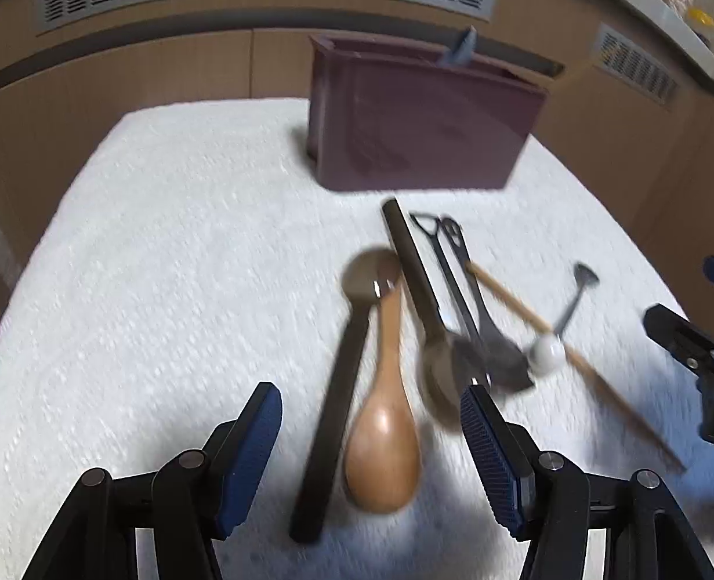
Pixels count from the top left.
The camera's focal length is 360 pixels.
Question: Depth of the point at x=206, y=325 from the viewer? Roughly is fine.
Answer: roughly 17 centimeters

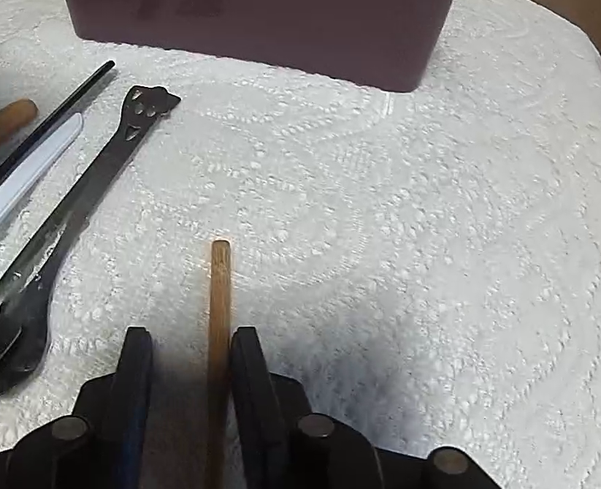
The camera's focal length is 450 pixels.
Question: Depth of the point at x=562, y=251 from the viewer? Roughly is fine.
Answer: roughly 16 centimeters

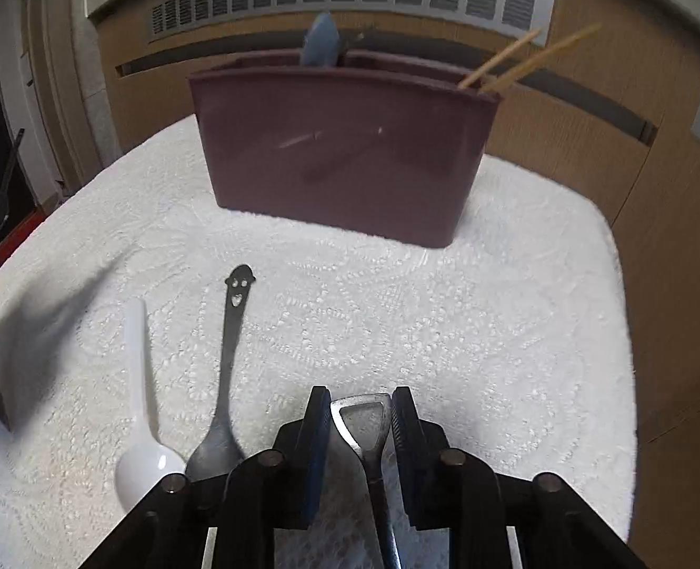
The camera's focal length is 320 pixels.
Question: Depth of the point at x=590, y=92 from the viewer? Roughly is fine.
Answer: roughly 22 centimeters

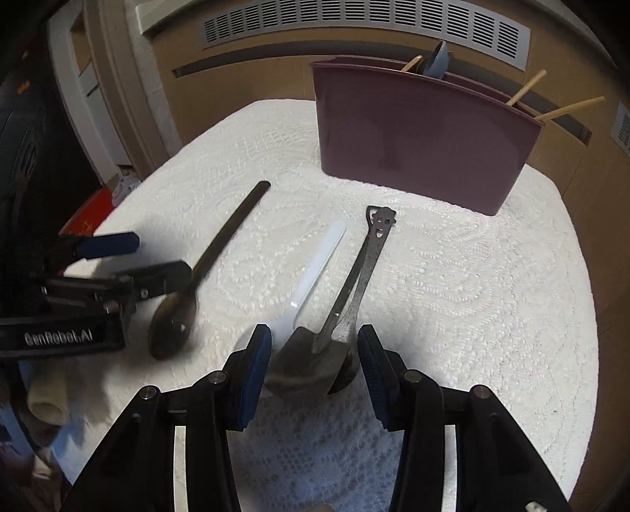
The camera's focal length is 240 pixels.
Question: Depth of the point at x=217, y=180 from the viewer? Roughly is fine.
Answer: roughly 22 centimeters

